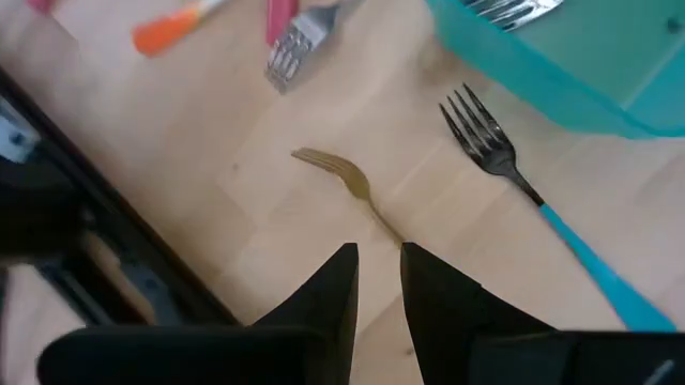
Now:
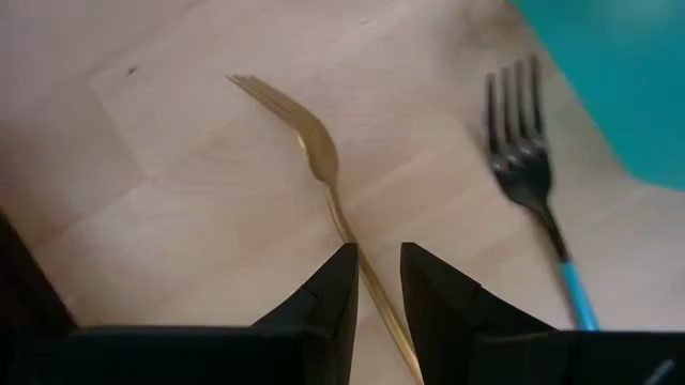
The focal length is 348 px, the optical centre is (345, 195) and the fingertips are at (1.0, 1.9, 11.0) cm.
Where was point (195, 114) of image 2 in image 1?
[276, 182]
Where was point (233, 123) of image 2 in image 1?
[298, 180]
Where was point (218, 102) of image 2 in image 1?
[287, 170]
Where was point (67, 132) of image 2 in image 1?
[209, 211]
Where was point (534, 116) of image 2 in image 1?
[485, 113]
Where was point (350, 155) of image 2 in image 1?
[374, 175]
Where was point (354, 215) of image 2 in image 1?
[388, 212]
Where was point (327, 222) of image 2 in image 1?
[371, 223]
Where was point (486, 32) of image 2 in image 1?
[436, 73]
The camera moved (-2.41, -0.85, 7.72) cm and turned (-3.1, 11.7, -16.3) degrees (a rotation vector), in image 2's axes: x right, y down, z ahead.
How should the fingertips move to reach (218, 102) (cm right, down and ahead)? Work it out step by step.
Same point in image 1: (287, 170)
Lens distortion: small, but there's too little parallax to triangulate reliably
Depth by eye: about 14.5 cm
Right of the camera = (x - centre x) * depth / focal length = (218 - 345) * 14.5 / 348 = -5.3 cm
Down from the camera = (y - centre y) * depth / focal length = (102 - 195) * 14.5 / 348 = -3.9 cm
From the fingertips = (right, down, depth) - fingertips = (-5.3, -3.9, 14.5) - (1.0, 1.9, 11.0) = (-6.3, -5.8, 3.5) cm
Between the fingers? no
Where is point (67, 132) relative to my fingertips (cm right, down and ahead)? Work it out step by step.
Same point in image 1: (209, 211)
Lens distortion: small
With the camera's turn undone = (209, 211) rotated by (3.1, -11.7, 16.3) degrees = (123, 139)
Parallax in x = 123 - 67 = 56 px
Pixels from centre = 123 - 345 = -222 px
Depth = (focal length * move right - pixels from centre * move ahead) / parallax = (348 * (-2.41) - (-222) * 7.72) / 56 = (-838.68 - (-1713.84)) / 56 = 875.16 / 56 = 15.6 cm
Right of the camera: about -12.6 cm
Down from the camera: about -2.9 cm
From the fingertips = (right, down, depth) - fingertips = (-12.6, -2.9, 15.6) - (1.0, 1.9, 11.0) = (-13.6, -4.8, 4.6) cm
Between the fingers? no
